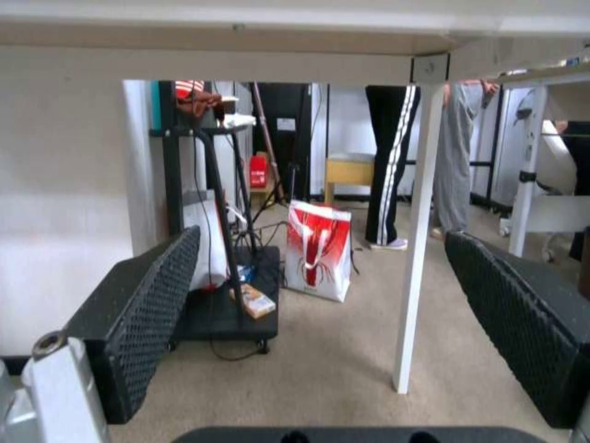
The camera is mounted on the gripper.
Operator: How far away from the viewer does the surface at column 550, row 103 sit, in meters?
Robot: ~1.131 meters
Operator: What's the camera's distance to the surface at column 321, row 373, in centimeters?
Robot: ~97.1 centimeters
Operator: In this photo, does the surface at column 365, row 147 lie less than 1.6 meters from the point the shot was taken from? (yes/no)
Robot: No
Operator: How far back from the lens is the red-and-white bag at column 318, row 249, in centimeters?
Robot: ~131.2 centimeters
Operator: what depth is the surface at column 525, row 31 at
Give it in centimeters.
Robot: ~26.2 centimeters
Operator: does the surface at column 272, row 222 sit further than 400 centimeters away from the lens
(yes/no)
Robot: No
